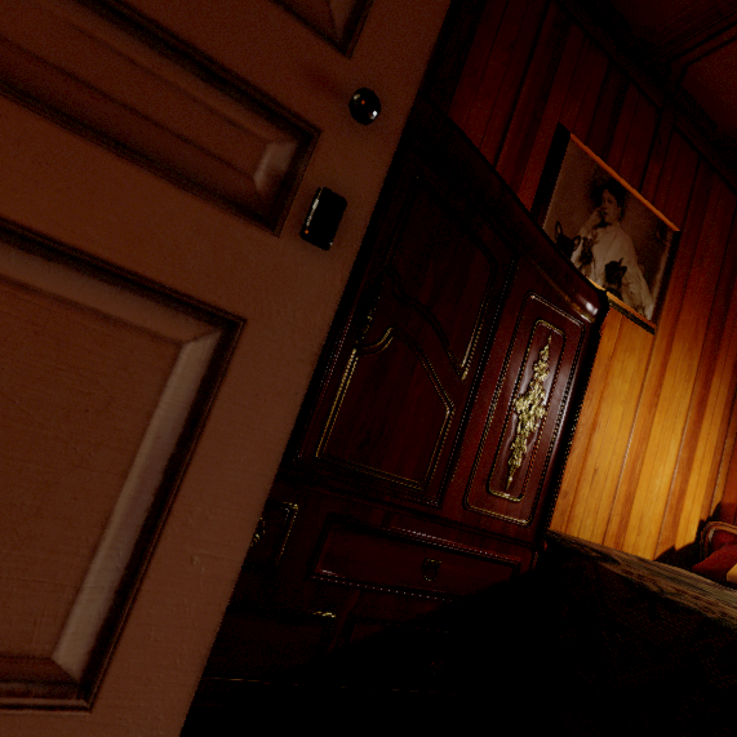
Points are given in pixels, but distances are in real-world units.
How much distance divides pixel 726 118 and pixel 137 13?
302cm

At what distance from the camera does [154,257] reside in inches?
24.4

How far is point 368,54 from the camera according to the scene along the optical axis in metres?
0.76

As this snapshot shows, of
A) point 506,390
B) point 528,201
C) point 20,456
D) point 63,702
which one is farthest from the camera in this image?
point 528,201

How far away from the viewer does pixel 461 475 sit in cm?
111

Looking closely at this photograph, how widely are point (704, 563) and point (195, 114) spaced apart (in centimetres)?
296

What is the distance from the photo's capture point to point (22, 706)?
572mm

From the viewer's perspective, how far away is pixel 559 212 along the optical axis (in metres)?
1.95

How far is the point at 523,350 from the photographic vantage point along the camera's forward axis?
1.19 m

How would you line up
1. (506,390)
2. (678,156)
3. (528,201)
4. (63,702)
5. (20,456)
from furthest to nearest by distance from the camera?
(678,156)
(528,201)
(506,390)
(63,702)
(20,456)

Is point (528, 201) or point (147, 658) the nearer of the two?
point (147, 658)

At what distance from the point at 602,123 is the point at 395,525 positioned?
223 centimetres

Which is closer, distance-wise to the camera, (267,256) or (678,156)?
(267,256)

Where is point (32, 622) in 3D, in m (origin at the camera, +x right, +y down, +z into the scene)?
(-0.47, 0.35, 0.57)

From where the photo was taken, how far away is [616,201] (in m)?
2.12

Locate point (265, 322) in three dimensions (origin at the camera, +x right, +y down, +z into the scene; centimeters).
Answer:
(-18, -8, 70)

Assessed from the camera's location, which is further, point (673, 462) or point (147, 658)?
point (673, 462)

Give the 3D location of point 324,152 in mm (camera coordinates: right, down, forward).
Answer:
(-79, -385, 732)

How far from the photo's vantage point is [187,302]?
2.14 ft

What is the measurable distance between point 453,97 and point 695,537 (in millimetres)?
2800

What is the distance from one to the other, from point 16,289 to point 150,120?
1.03ft

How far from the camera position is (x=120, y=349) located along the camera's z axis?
1.98ft

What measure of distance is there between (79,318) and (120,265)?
0.10m
